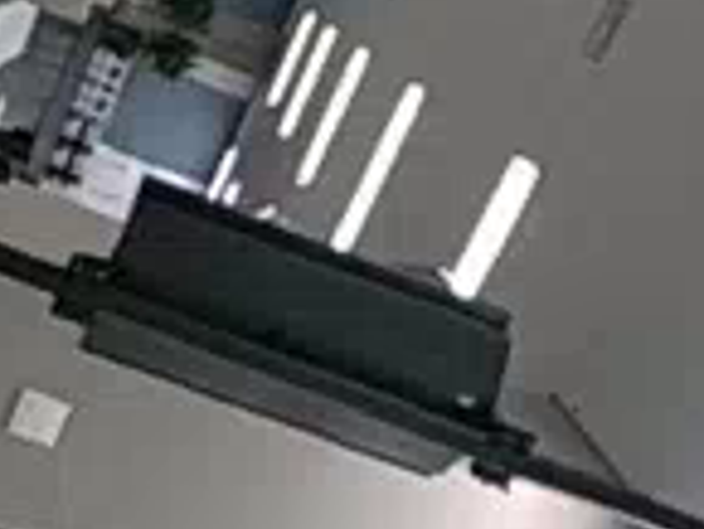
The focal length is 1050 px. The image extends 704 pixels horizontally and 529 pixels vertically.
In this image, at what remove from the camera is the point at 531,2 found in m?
5.46

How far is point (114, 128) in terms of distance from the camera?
12427 mm

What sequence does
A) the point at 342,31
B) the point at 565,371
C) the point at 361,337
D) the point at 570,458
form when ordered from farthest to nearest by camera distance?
the point at 342,31 → the point at 565,371 → the point at 570,458 → the point at 361,337

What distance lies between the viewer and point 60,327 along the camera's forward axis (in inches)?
97.04

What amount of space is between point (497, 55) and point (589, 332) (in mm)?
2415

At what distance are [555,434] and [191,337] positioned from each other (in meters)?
1.71

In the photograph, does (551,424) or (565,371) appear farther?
(565,371)

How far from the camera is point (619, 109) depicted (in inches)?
159.23

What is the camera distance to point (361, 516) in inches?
106.85

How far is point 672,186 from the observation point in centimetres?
347.3

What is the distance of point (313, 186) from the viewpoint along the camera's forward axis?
8.12 m

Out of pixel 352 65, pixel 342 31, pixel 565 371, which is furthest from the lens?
pixel 342 31

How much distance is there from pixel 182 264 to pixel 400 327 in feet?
1.29

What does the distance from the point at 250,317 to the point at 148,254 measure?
0.20m

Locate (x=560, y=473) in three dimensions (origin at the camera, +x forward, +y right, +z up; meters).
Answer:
(1.874, 0.339, -0.354)

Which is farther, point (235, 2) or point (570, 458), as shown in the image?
point (235, 2)

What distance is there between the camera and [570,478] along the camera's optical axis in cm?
188.0

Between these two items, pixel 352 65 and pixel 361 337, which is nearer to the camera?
pixel 361 337

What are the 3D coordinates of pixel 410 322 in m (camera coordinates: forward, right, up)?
(1.872, 0.091, -0.101)

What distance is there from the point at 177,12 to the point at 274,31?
119.0 centimetres

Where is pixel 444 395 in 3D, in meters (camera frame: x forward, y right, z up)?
(1.872, 0.149, -0.226)

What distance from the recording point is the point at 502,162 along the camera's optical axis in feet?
16.16

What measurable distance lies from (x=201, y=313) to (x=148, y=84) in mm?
11161
